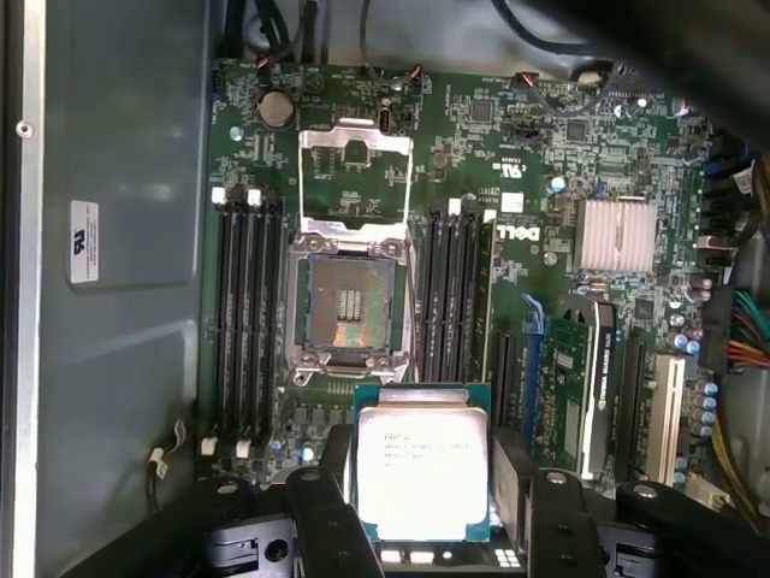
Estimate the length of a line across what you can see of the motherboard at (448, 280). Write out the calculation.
Physical size ≈ 30.5 cm
Edges: (203, 270), (707, 291)
Size in pixels = √((707 − 203)² + (291 − 270)²) = 504 px
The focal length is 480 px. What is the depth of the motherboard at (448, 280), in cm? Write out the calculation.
Distance = focal length × physical size / size in pixels = 480 × 30.5 / 504 = 29.0 cm
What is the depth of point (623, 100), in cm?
28.5
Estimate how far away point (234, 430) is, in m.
0.288
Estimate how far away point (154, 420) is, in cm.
24.9
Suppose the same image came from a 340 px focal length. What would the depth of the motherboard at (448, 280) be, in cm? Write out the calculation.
Distance = focal length × physical size / size in pixels = 340 × 30.5 / 504 = 20.6 cm
